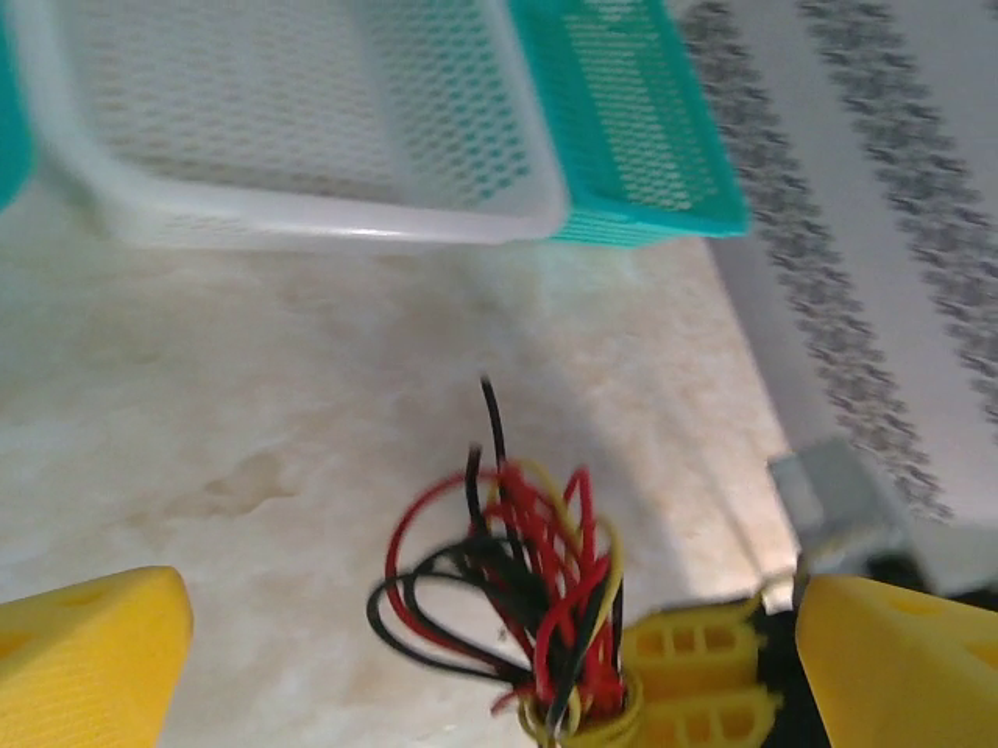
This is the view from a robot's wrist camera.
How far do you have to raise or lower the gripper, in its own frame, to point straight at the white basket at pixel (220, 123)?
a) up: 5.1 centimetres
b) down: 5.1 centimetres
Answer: a)
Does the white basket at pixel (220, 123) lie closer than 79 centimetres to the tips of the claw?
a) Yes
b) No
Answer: a)
